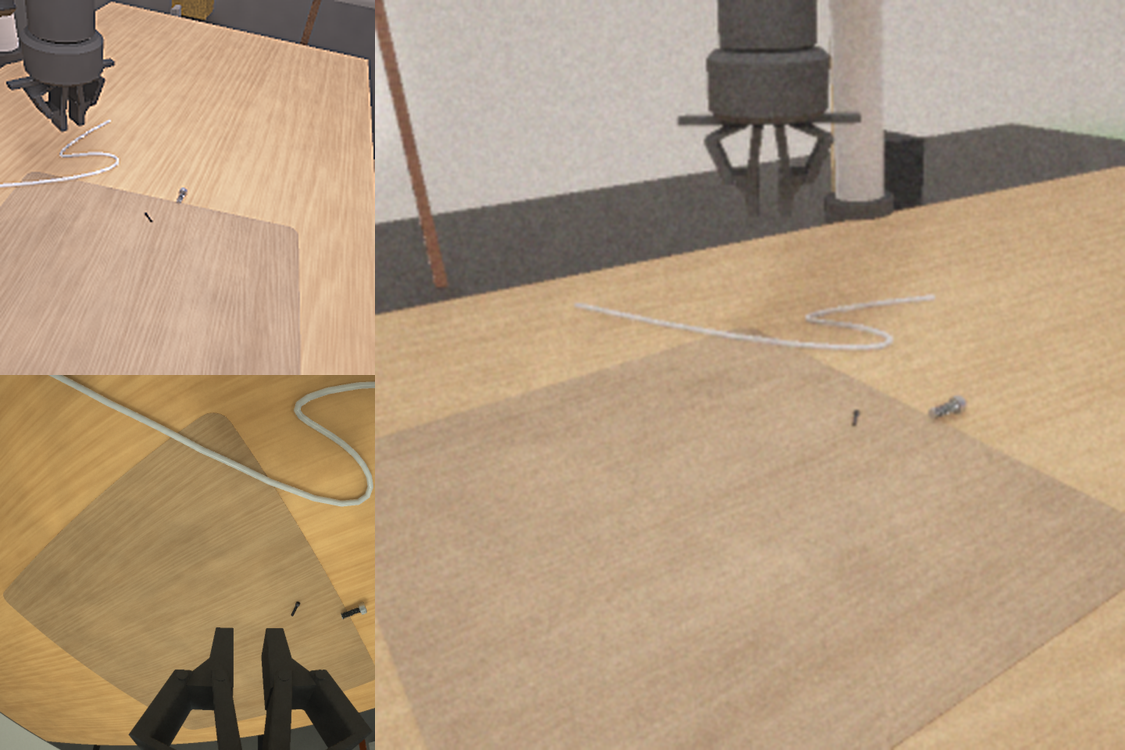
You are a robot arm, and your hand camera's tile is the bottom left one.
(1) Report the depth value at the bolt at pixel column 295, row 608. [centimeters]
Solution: Roughly 28.0 centimeters from the viewpoint.
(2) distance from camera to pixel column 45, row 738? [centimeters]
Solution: The depth is 79.6 centimeters.
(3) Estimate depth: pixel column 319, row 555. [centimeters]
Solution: Pixel column 319, row 555 sits about 24.5 centimeters away.
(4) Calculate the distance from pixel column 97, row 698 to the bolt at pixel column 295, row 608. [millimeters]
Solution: approx 396 millimeters
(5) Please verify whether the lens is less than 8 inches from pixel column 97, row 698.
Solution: No.
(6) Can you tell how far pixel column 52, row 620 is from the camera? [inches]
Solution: 14.3 inches from the camera.
